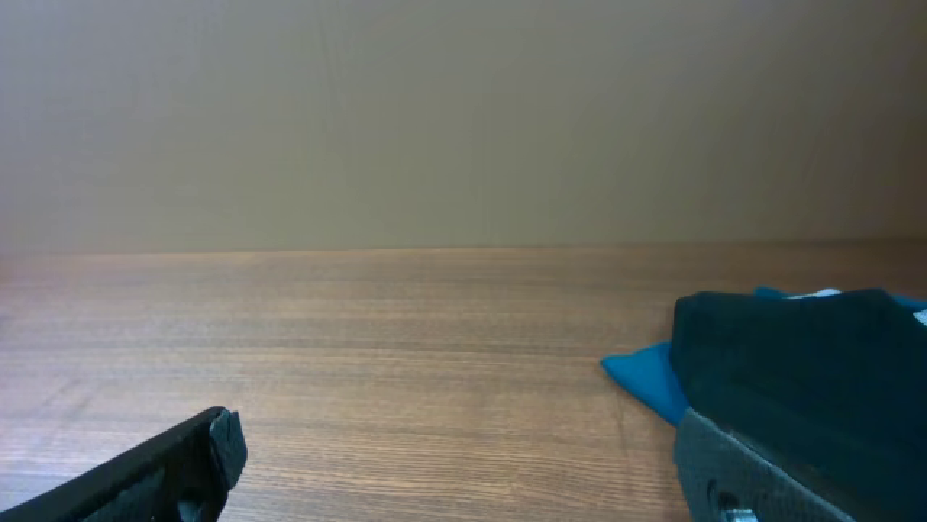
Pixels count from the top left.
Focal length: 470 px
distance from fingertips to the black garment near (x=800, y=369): 35 cm
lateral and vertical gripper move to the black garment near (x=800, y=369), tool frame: right: 25 cm, down: 14 cm
